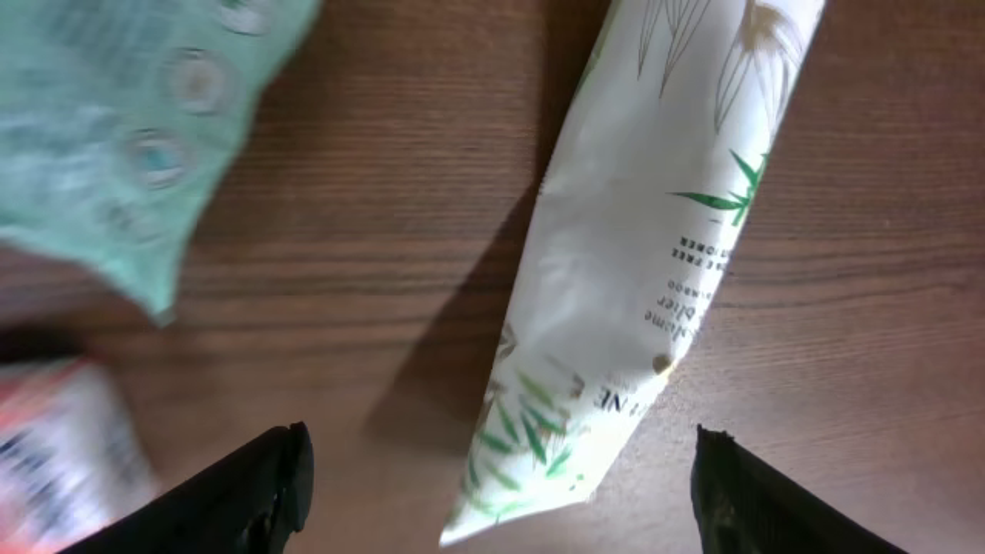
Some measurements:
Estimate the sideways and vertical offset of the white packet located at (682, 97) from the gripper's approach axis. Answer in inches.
Aligning the claw with the white packet located at (682, 97) in the gripper's frame takes 1.9in right and 2.4in up.
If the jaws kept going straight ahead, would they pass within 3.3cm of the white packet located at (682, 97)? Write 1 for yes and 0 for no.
0
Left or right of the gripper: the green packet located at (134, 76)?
Left, as far as I can tell.
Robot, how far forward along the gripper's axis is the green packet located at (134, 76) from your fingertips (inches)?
I'd say 1.5in.
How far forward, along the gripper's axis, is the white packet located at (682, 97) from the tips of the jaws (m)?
0.061m forward.
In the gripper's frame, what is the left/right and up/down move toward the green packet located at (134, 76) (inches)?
It's 2.9in left and 2.6in up in the gripper's frame.
